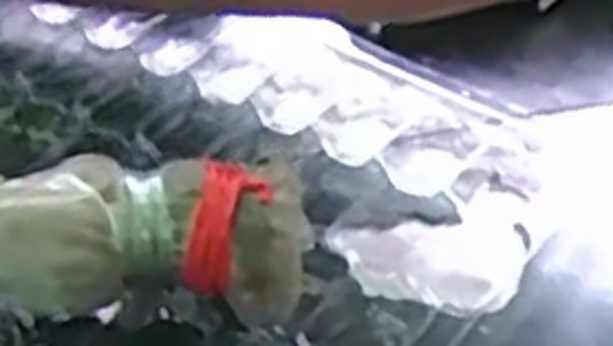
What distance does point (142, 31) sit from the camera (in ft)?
1.345

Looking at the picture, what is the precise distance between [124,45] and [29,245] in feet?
0.479

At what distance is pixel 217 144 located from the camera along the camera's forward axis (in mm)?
371

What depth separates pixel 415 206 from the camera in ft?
1.185

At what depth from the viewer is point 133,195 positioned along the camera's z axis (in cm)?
29.5

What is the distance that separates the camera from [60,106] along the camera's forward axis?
1.220 ft

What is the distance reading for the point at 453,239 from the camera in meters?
0.358

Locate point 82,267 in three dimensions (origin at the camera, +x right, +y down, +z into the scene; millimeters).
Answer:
(-49, 21, 287)

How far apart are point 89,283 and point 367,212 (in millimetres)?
96

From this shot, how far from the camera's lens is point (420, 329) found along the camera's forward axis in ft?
1.041

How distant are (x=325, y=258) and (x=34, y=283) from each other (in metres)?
0.082

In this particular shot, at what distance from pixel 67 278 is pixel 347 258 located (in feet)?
0.277

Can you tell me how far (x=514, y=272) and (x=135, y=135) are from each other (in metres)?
0.110

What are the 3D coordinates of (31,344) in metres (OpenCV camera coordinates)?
(-0.063, 0.039, 0.296)

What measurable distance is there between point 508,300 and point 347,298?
1.72 inches

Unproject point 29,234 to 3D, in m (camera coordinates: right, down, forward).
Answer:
(-0.061, 0.014, 0.286)

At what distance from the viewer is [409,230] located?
358 millimetres

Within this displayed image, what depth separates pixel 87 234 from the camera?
0.286 m
